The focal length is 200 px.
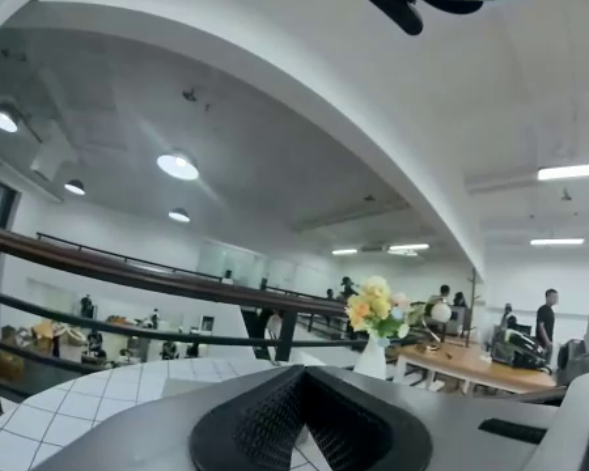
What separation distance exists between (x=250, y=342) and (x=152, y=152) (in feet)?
14.788

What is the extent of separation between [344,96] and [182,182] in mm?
4533

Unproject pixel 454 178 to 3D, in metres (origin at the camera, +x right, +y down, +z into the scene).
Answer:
(2.594, -1.030, 2.725)

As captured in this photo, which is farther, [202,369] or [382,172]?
[382,172]

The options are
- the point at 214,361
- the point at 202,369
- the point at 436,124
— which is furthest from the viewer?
the point at 436,124

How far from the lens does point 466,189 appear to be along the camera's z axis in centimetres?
304.4

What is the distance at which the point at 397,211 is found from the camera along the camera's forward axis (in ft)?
13.861

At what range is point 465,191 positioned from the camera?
306.5cm

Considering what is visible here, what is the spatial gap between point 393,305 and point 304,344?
0.613 metres

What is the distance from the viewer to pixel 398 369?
1.026 metres

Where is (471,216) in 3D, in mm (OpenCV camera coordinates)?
(3609, -527, 3283)

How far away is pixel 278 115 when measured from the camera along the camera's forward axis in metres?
2.671

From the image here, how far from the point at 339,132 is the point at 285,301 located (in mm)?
1174

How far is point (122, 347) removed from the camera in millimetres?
3889

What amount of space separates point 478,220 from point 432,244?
4.743 feet

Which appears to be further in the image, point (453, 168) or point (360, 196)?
point (360, 196)

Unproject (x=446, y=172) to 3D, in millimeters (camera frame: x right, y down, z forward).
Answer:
(2209, -1013, 2481)

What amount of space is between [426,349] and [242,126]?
352.0cm

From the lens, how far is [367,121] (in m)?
1.336

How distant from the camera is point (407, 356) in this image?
1.025 meters

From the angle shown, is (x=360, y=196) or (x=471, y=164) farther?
(x=360, y=196)

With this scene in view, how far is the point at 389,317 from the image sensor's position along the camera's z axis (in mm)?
467

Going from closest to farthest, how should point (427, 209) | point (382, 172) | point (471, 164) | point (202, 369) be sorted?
point (202, 369)
point (382, 172)
point (427, 209)
point (471, 164)
